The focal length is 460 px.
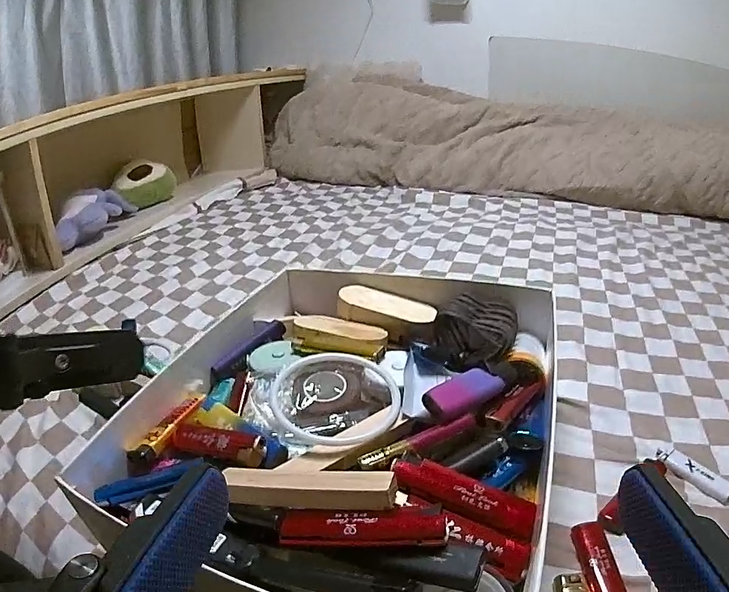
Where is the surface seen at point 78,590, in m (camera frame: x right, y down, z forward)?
(-0.054, 0.050, 0.058)

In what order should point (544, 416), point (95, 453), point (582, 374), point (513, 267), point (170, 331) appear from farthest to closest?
point (513, 267), point (170, 331), point (582, 374), point (544, 416), point (95, 453)

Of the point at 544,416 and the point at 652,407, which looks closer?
the point at 544,416

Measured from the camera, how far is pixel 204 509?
0.10 m

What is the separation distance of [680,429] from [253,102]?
1.24 meters

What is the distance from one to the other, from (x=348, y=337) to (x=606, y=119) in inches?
40.22

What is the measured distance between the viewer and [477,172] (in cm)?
105.2

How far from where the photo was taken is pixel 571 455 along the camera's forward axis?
33.9 cm

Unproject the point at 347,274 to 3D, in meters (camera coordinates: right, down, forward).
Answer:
(-0.016, -0.021, 0.441)

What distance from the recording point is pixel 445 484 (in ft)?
0.72

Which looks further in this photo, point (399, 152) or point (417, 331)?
point (399, 152)

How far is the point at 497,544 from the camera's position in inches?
7.59

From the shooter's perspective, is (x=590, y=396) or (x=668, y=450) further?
(x=590, y=396)

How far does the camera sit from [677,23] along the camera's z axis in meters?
0.91

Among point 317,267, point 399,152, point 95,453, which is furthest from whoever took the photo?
point 399,152

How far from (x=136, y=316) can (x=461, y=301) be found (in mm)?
476

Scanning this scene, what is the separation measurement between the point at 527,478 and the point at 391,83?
3.815 feet

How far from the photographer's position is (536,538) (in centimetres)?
17.5

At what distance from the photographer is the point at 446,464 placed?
0.798 ft

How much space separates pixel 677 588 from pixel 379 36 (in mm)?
1529

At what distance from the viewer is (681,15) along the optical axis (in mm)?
895

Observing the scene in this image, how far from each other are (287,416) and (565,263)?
0.56 metres

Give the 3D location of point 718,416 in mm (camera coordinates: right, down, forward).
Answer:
(342, 113, 342)
